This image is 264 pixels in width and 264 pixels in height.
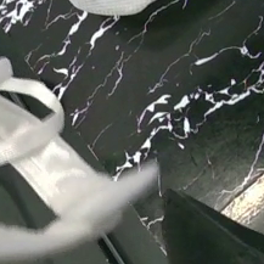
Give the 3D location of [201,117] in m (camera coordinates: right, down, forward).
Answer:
(0.052, -0.011, 0.391)

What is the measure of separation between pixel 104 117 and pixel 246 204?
5.94 inches

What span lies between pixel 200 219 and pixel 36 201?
0.353 metres

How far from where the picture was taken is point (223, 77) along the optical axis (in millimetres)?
390

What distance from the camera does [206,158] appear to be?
14.92 inches

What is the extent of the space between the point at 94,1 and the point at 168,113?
11.9 centimetres

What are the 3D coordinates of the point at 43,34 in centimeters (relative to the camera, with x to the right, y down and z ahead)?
(-9.7, -10.7, 51.7)

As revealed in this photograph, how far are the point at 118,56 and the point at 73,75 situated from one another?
2.11 inches

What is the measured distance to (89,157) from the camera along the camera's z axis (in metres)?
0.440

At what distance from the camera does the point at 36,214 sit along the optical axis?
45.0 centimetres

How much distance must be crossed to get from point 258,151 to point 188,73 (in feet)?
0.291

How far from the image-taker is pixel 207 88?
0.394 meters

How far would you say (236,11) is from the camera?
0.399 metres

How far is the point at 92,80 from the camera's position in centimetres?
46.1

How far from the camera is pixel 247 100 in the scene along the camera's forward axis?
0.375 m

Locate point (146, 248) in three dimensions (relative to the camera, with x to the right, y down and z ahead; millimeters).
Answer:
(11, 93, 386)

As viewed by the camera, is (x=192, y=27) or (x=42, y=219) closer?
(x=192, y=27)

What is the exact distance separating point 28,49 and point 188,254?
433 millimetres

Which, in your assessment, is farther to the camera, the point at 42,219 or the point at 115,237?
the point at 42,219

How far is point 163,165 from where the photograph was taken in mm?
396
